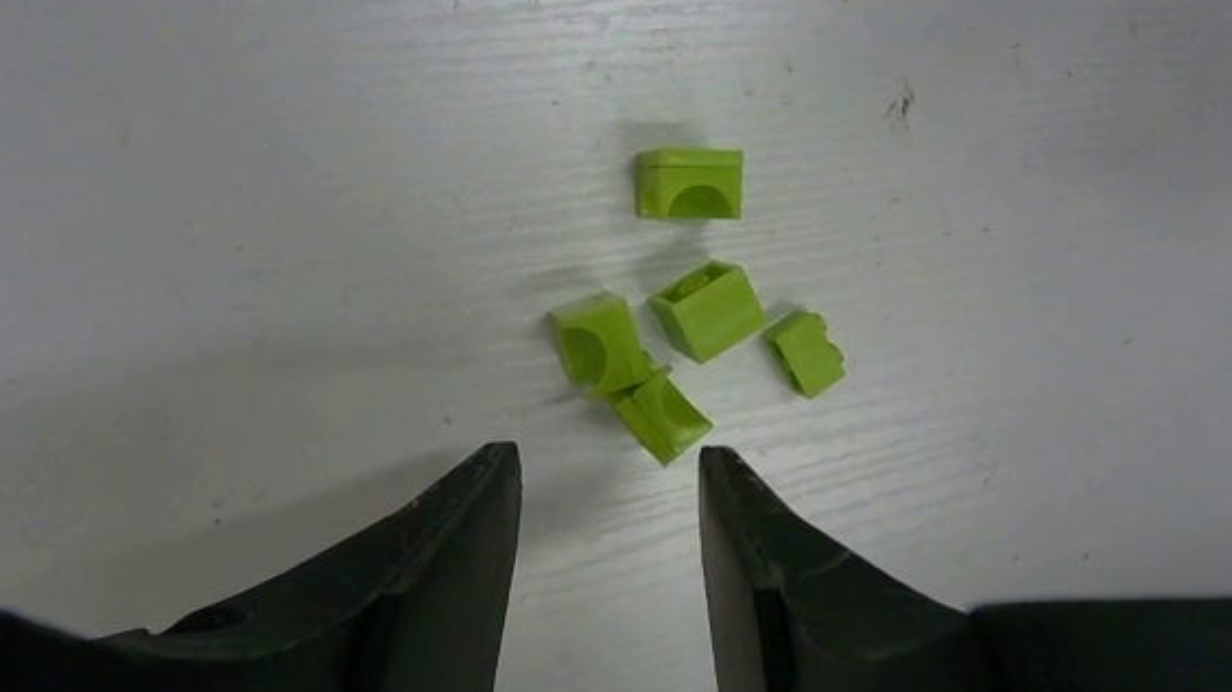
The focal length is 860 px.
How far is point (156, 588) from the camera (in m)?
0.156
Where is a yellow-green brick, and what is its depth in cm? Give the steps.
Position in the image: (706, 308)
Edge pixels: (686, 274), (731, 346)
Size in the image = √((731 − 686)² + (346 − 274)²) = 85 px
True size ≈ 1.7 cm
Depth = focal length × true size ÷ size in the image = 860 × 1.7 ÷ 85 = 17.2 cm
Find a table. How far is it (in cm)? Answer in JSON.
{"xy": [212, 118], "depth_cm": 14.5}
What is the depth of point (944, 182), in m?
0.185
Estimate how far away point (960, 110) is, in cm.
18.3
